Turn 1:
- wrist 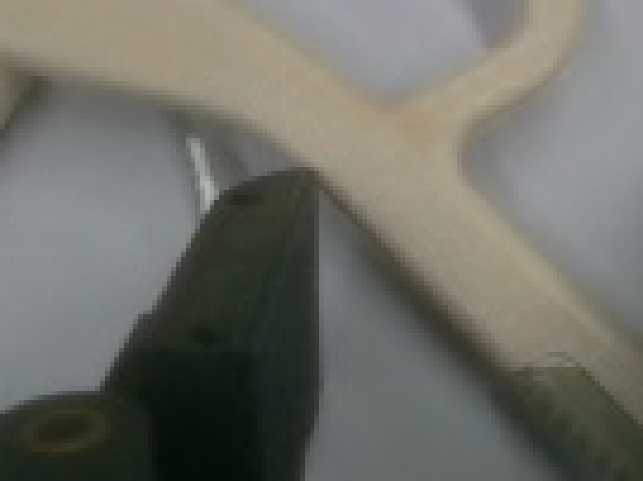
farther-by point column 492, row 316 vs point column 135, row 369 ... 1.4 in
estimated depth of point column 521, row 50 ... 4.5 in
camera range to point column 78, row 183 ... 4.5 in
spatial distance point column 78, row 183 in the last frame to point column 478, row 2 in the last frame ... 1.9 in
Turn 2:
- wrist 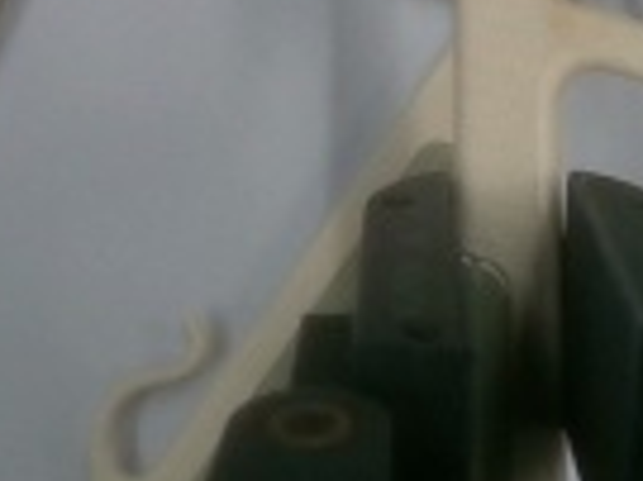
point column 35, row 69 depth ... 6.4 in
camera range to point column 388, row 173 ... 6.1 in
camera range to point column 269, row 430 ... 2.7 in
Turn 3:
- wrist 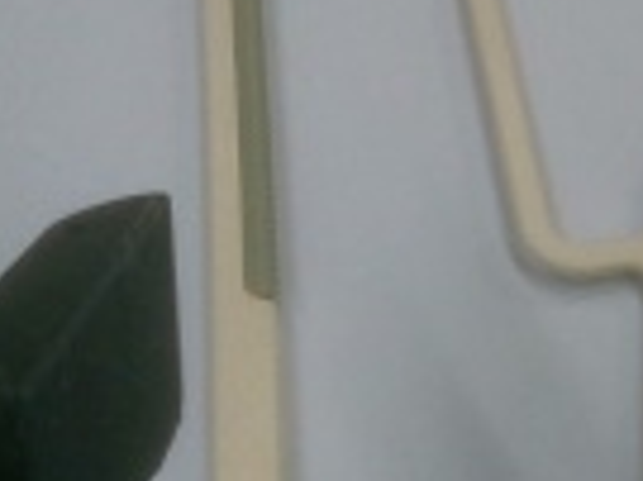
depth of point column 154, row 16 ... 8.9 in
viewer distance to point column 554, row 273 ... 7.3 in
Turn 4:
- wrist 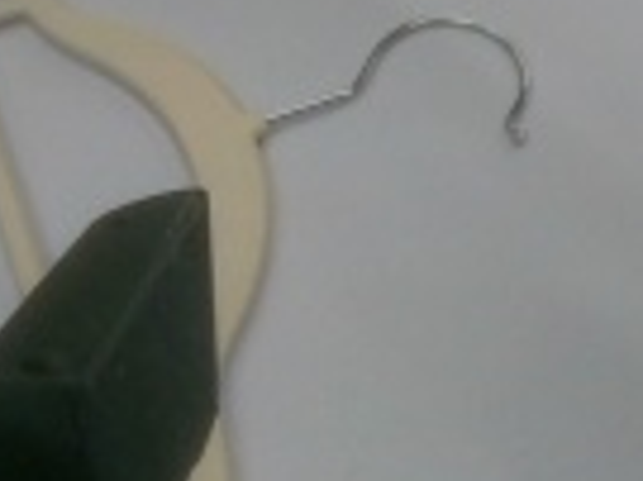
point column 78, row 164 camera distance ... 11.7 in
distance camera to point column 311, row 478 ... 9.7 in
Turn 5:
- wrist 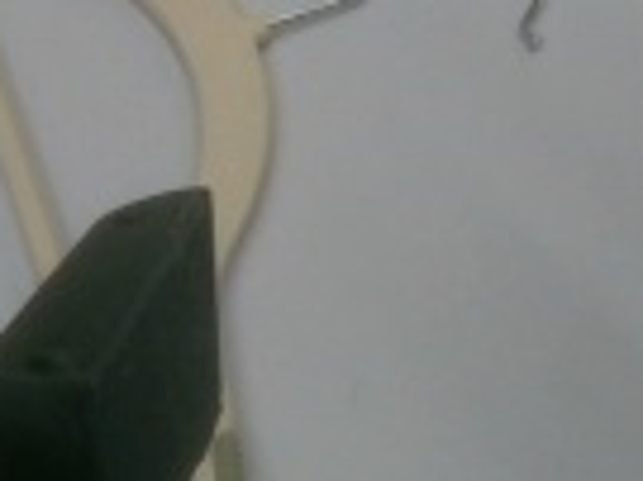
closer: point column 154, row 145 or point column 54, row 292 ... point column 54, row 292
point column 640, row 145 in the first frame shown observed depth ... 4.4 in
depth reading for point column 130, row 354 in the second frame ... 6.3 in
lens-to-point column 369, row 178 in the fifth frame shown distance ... 10.2 in
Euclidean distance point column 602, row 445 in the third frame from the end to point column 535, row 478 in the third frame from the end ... 0.5 in
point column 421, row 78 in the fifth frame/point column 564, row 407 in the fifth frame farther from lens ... point column 421, row 78 in the fifth frame
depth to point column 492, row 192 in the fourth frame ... 11.0 in
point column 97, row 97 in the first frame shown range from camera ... 4.6 in
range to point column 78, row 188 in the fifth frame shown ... 10.4 in
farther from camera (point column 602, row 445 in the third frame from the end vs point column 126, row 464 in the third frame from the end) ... point column 602, row 445 in the third frame from the end
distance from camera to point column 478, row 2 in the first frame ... 4.6 in
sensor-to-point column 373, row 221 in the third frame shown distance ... 7.7 in
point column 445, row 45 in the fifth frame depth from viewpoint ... 10.8 in
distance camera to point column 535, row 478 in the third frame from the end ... 6.7 in
